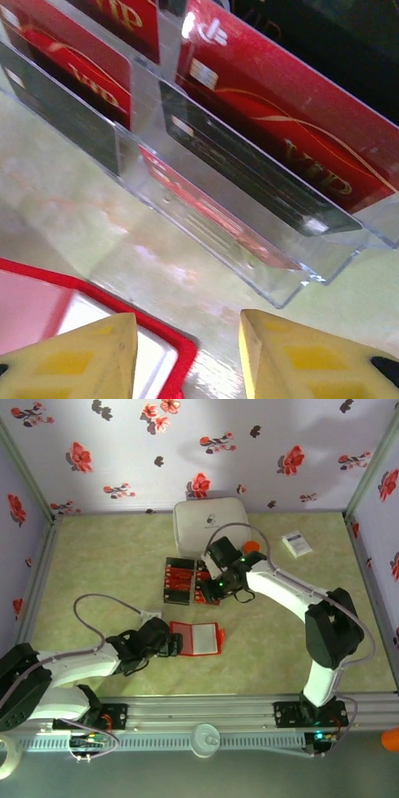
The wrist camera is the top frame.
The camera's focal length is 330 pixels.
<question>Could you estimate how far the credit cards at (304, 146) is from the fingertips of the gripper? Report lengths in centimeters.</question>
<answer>7.0 centimeters</answer>
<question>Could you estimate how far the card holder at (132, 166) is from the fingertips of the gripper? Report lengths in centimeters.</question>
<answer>12.1 centimeters</answer>
